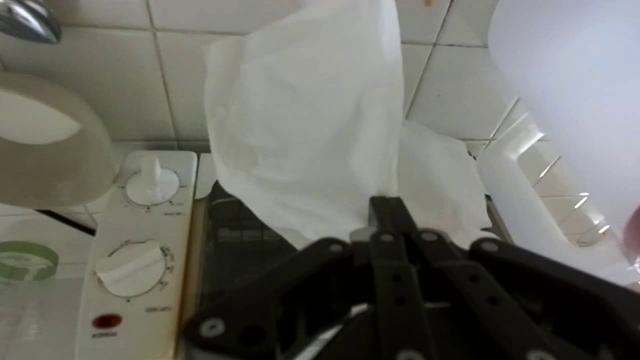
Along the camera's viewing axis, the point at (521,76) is 26.1 centimeters out.
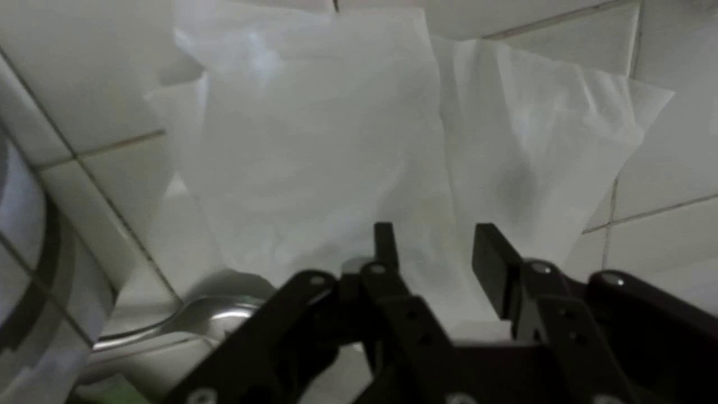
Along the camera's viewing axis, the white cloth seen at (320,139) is 16.3 centimeters out.
